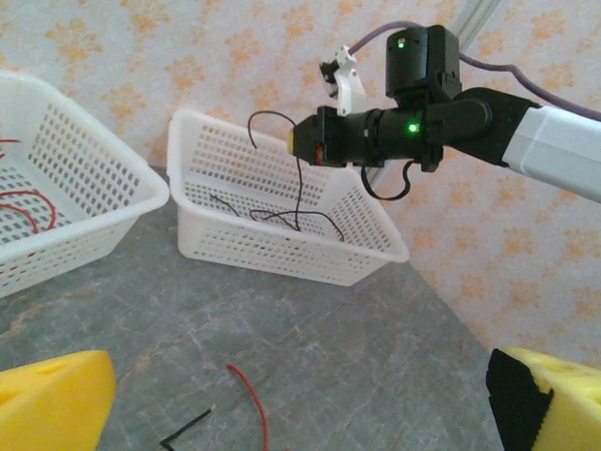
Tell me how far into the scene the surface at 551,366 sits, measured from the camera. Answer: Maybe 80 mm.
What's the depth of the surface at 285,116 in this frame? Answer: It's roughly 695 mm from the lens.
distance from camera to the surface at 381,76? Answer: Roughly 747 mm.
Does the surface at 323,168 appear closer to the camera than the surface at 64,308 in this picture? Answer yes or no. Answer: no
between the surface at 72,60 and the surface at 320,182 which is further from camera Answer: the surface at 320,182
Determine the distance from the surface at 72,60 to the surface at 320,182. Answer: My estimate is 427 mm.
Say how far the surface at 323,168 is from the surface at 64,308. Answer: About 477 mm, straight-line.
